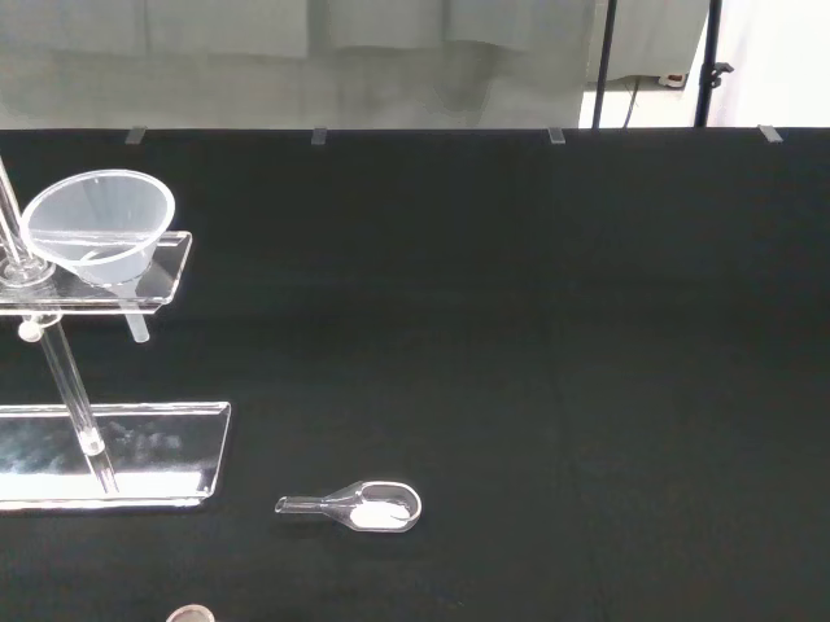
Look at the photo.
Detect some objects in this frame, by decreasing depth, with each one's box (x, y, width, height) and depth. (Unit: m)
1. clear acrylic stand: [0, 159, 231, 352], 0.624 m
2. clear plastic scoop: [275, 481, 146, 52], 0.584 m
3. white plastic funnel: [21, 170, 154, 171], 0.522 m
4. small round cap: [18, 320, 25, 23], 0.508 m

